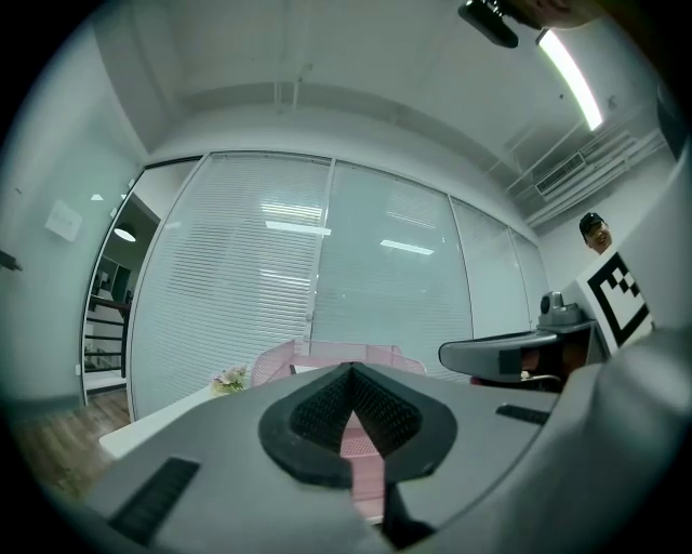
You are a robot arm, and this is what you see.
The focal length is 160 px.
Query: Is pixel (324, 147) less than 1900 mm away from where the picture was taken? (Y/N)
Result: Y.
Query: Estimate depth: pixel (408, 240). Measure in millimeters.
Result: 1016 mm.
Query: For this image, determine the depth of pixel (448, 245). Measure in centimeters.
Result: 109.4 cm.
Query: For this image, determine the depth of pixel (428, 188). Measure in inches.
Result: 49.0 in.
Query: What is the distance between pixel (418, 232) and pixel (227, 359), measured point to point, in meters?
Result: 1.342 m.
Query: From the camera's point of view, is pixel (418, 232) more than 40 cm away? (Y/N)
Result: Y.
